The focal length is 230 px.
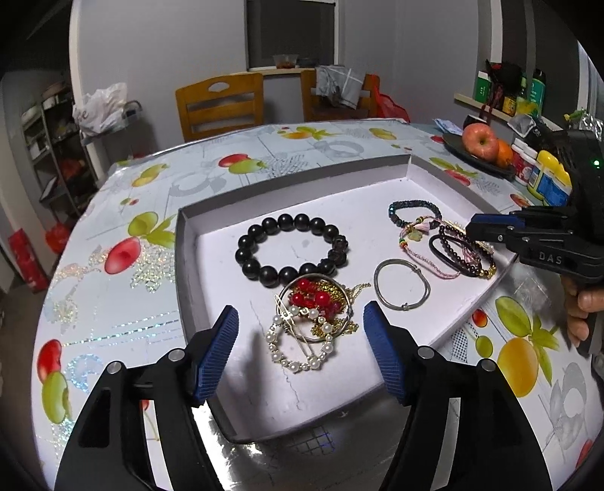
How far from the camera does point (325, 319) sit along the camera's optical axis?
13.6 cm

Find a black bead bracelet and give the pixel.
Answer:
(291, 246)

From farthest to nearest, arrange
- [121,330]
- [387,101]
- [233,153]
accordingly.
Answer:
[387,101] → [233,153] → [121,330]

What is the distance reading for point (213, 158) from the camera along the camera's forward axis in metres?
0.36

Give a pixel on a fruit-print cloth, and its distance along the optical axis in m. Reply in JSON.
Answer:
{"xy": [125, 242], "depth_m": 0.213}

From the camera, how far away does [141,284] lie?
17.2cm

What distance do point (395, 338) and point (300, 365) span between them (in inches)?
2.66

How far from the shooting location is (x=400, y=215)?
0.770ft

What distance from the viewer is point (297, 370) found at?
12.4 centimetres

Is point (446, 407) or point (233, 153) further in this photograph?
point (233, 153)

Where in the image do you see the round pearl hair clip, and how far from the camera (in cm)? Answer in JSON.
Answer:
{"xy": [298, 346], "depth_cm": 13.7}

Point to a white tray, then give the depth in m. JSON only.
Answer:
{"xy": [264, 400], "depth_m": 0.111}

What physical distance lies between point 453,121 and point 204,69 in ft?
4.12

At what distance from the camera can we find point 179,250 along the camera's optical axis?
0.16m

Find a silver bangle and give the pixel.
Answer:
[402, 285]

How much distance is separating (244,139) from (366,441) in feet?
1.62

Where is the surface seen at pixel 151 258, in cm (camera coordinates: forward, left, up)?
(19.5, 14.9, -0.8)

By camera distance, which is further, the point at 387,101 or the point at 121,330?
the point at 387,101

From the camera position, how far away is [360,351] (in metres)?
0.13

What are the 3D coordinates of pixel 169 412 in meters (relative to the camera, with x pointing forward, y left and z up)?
(0.046, 0.038, -0.046)

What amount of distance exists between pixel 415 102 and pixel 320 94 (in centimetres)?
57.3

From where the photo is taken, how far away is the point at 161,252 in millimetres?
202
